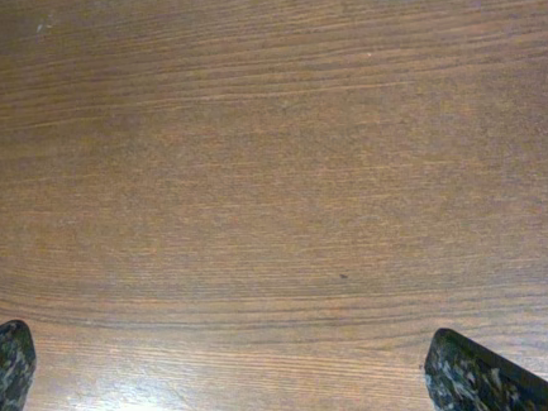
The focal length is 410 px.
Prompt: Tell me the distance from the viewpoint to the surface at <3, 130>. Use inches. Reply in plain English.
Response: Looks like 13.1 inches.

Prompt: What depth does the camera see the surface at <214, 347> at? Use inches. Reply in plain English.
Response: 11.4 inches, roughly.

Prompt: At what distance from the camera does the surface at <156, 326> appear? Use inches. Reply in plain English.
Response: Its depth is about 11.7 inches.

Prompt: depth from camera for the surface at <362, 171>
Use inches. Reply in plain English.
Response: Roughly 10.8 inches from the viewpoint.

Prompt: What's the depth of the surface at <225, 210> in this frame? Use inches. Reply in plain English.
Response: Estimated at 11.5 inches.

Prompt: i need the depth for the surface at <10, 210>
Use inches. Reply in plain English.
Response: Its depth is about 12.9 inches.

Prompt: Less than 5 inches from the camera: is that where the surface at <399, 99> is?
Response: no

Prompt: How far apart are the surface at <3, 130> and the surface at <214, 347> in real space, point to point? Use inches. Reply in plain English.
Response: ~10.1 inches

